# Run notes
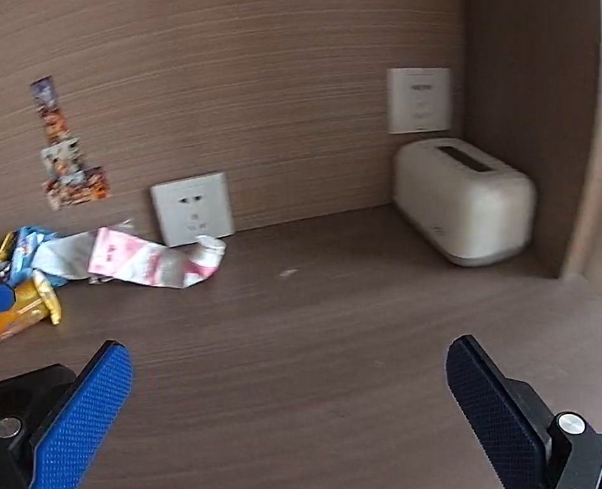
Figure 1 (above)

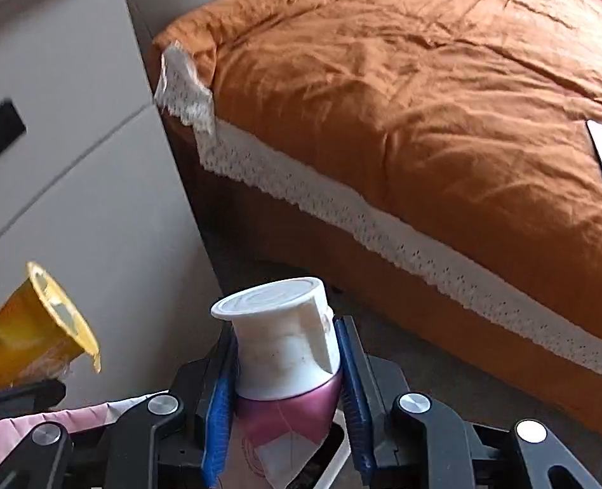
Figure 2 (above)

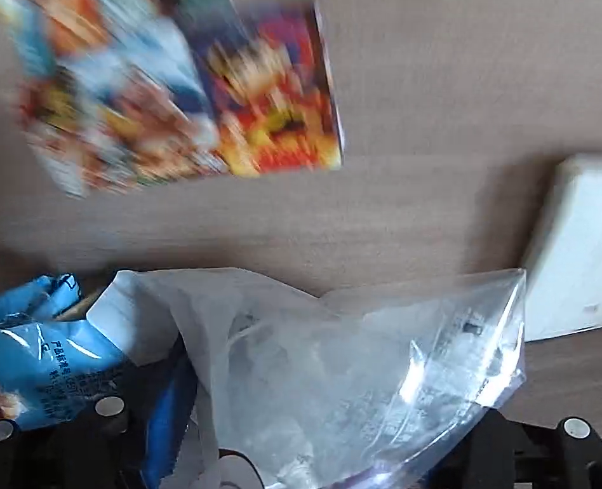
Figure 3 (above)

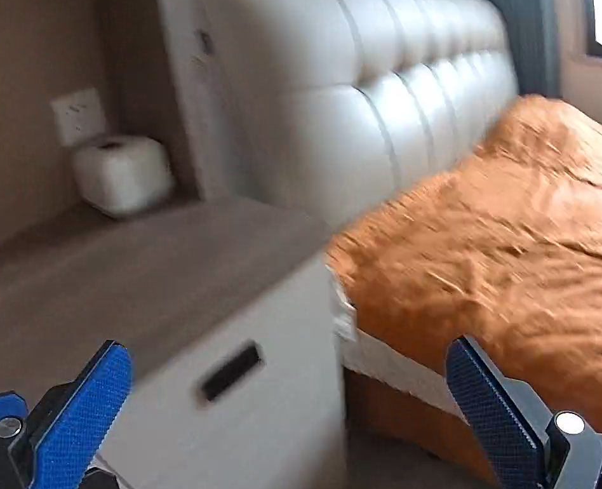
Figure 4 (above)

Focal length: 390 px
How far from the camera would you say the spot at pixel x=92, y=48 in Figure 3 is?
8.2 centimetres
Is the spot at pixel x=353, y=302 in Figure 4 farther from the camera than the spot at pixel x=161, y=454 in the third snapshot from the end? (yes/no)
yes
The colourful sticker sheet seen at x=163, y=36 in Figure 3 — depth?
8.1 centimetres
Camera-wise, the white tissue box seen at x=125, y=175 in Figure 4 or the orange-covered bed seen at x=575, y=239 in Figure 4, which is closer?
the white tissue box
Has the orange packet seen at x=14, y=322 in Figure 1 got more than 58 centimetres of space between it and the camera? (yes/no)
no
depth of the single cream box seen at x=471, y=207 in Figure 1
35.6 centimetres
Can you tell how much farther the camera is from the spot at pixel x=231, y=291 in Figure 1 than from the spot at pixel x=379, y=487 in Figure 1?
18.8 centimetres
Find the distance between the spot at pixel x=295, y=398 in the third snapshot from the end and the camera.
8.8 centimetres
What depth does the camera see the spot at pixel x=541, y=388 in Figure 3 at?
13.1 centimetres
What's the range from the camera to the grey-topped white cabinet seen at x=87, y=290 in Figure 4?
36.6 centimetres
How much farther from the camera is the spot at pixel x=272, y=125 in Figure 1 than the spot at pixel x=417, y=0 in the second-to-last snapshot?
36.8 centimetres
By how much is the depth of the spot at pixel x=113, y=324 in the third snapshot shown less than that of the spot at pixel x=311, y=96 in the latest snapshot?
59.6 centimetres
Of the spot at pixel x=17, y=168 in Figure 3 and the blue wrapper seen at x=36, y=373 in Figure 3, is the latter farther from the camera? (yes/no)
no
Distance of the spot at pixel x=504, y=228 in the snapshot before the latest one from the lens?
12.1 centimetres
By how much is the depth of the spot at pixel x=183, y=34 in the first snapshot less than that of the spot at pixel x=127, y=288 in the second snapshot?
8.3 centimetres
